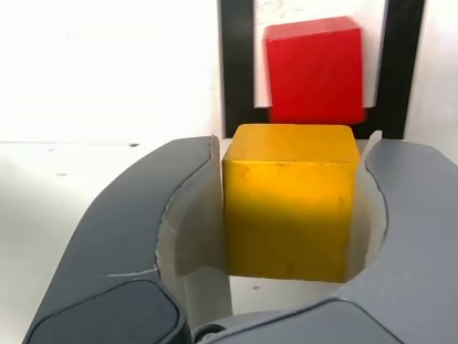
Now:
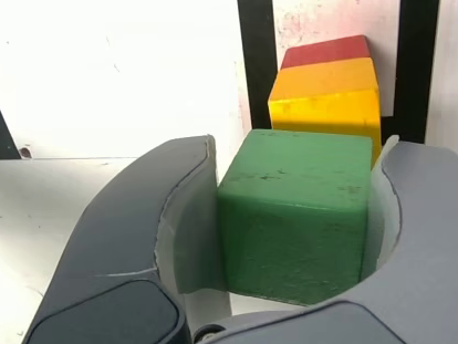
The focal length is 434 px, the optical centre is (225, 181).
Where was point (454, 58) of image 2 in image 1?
[438, 46]
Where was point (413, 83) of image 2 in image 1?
[396, 72]
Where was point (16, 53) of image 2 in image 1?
out of view
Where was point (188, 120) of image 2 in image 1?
[152, 101]
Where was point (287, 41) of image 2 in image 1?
[266, 17]
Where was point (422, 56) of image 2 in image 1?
[406, 43]
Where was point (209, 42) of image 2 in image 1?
[182, 13]
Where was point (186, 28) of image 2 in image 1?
out of view
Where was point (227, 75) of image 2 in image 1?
[199, 52]
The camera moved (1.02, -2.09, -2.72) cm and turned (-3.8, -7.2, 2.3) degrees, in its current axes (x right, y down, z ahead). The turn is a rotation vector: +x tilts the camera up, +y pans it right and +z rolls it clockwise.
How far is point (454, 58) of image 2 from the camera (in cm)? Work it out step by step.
In image 1: (438, 46)
Lens distortion: small
Corrected for the turn = (438, 46) rotated by (3.8, 7.2, -2.3) degrees = (510, -8)
Disparity in y = -8 − 58 = -66 px
Pixels from centre = -8 − 181 = -189 px
Depth = (focal length × move down − pixels from centre × move ahead) / disparity = (434 × (-2.09) − (-189) × (-2.72)) / (-66) = (-907.06 − 514.08) / (-66) = -1421.14 / (-66) = 21.5 cm
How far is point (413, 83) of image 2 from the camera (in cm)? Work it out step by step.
In image 1: (396, 72)
Lens distortion: small
Corrected for the turn = (396, 72) rotated by (3.8, 7.2, -2.3) degrees = (461, 25)
Disparity in y = 25 − 83 = -58 px
Pixels from centre = 25 − 181 = -156 px
Depth = (focal length × move down − pixels from centre × move ahead) / disparity = (434 × (-2.09) − (-156) × (-2.72)) / (-58) = (-907.06 − 424.32) / (-58) = -1331.38 / (-58) = 23.0 cm
